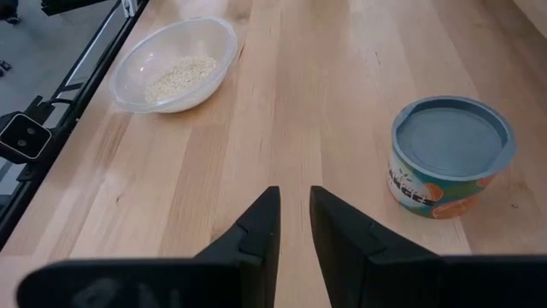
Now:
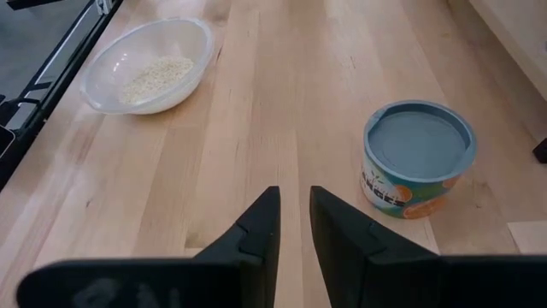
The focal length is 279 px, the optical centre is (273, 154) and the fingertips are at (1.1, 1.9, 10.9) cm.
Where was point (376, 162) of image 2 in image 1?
[404, 159]
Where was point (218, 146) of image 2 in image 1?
[241, 144]
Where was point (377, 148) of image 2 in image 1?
[406, 145]
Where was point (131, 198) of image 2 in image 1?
[158, 194]
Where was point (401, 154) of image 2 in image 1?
[431, 151]
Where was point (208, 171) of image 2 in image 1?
[231, 168]
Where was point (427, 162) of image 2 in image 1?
[460, 159]
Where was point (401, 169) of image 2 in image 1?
[432, 167]
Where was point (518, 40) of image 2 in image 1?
out of view
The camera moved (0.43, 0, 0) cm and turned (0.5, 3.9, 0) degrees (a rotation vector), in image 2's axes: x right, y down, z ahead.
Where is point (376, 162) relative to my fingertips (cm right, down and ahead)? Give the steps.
In image 1: (404, 159)
Lens distortion: small
Without the rotation = (404, 159) rotated by (-0.5, -3.9, 0) degrees = (382, 161)
Disparity in x = 382 - 376 = 6 px, too small to triangulate
Depth ~ 17.2 cm
Right of the camera = (x - centre x) * depth / focal length = (376 - 273) * 17.2 / 279 = 6.3 cm
Down from the camera = (y - centre y) * depth / focal length = (162 - 154) * 17.2 / 279 = 0.5 cm
Offset = (right, down, depth) - fingertips = (6.3, 0.5, 17.2) - (1.1, 1.9, 10.9) = (5.2, -1.4, 6.3) cm
Between the fingers? no
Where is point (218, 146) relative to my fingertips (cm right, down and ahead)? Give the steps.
In image 1: (241, 144)
Lens distortion: small
Without the rotation = (241, 144) rotated by (-0.5, -3.9, 0) degrees = (222, 146)
Disparity in x = 222 - 218 = 4 px, too small to triangulate
Depth ~ 27.7 cm
Right of the camera = (x - centre x) * depth / focal length = (218 - 273) * 27.7 / 279 = -5.5 cm
Down from the camera = (y - centre y) * depth / focal length = (146 - 154) * 27.7 / 279 = -0.8 cm
Offset = (right, down, depth) - fingertips = (-5.5, -0.8, 27.7) - (1.1, 1.9, 10.9) = (-6.6, -2.7, 16.8) cm
Between the fingers? no
